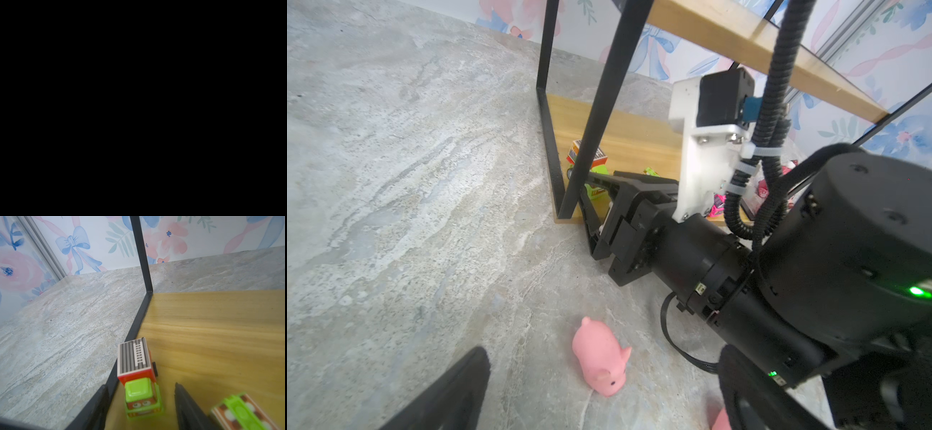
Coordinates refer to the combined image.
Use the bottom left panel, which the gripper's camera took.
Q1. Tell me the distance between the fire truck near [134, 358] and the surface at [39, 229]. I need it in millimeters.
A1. 582

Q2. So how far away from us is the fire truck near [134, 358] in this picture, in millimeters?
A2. 80

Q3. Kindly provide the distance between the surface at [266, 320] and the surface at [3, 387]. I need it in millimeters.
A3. 347

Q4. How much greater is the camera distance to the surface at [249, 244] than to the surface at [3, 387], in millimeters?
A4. 131

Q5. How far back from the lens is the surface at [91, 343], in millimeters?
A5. 187

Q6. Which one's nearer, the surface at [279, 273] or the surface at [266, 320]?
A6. surface at [266, 320]

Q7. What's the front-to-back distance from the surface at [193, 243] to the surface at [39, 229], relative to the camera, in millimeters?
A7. 86

